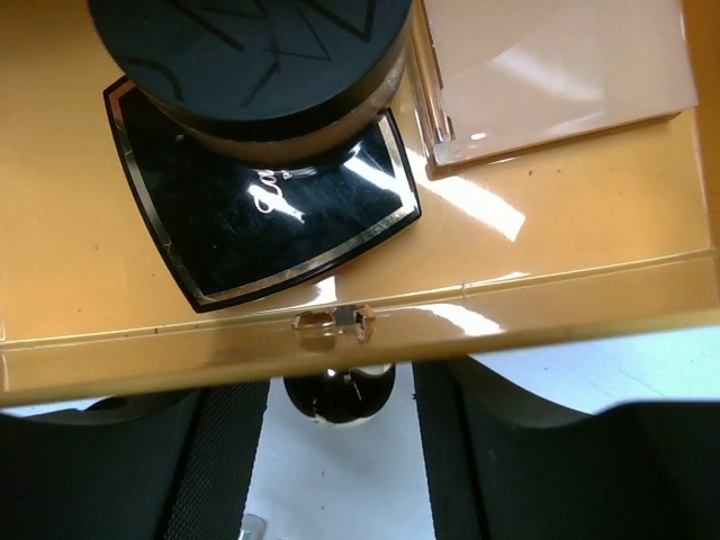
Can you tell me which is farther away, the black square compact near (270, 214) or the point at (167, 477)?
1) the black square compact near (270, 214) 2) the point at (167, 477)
1)
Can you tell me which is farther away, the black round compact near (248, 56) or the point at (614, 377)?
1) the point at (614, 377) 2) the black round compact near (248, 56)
1)
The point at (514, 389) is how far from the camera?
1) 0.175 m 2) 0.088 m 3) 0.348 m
2)
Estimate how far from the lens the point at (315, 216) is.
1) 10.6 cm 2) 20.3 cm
1)
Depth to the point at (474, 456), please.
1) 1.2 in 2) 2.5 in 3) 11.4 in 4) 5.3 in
2)
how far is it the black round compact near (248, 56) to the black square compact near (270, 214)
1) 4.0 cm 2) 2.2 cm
1)
